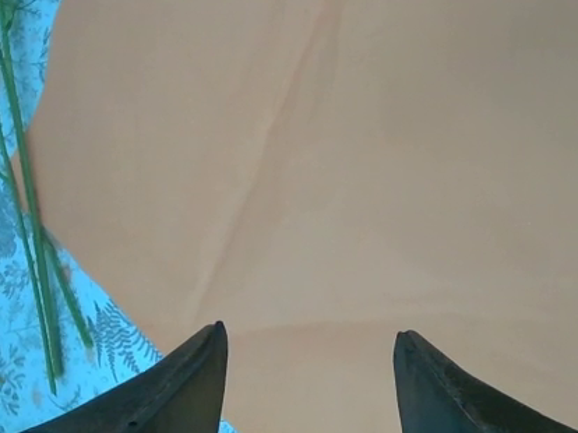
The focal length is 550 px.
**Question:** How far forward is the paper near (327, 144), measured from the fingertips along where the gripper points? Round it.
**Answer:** The approach depth from the fingertips to the paper near (327, 144) is about 0.20 meters.

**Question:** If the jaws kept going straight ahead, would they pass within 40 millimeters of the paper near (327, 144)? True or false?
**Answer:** False.

